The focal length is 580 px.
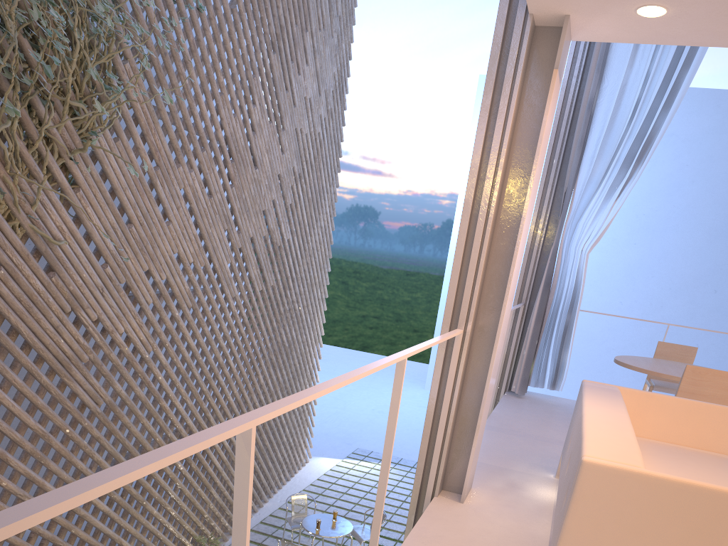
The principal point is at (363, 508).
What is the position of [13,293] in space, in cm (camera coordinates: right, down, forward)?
(-115, -71, 193)

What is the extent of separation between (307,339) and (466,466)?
145 inches

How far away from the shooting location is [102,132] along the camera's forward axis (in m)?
2.14

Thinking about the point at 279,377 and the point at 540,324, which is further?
the point at 279,377

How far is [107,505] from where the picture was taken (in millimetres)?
2812

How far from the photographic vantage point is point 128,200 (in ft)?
7.86

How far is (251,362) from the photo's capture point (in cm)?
413

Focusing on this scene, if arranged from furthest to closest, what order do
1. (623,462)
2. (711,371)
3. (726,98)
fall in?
(726,98) > (711,371) > (623,462)

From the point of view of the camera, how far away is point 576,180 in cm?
294

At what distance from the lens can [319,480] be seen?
5490 millimetres

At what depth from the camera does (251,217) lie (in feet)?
11.6

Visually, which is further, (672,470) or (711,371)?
(711,371)

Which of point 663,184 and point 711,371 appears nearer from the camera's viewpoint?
point 711,371

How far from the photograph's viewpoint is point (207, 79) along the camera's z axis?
2857mm

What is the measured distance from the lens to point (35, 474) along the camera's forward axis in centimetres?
219

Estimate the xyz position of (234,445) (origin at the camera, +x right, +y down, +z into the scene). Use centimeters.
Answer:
(-88, -43, 400)

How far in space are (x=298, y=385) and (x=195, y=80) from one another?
2579 mm

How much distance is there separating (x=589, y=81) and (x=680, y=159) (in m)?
6.59

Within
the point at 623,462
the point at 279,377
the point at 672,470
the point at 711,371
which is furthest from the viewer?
the point at 279,377

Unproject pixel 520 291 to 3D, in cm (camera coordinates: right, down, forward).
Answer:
(86, -119, 320)

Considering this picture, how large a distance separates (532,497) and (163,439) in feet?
7.02

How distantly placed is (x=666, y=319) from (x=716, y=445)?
302 inches

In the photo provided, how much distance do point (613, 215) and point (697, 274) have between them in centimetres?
635
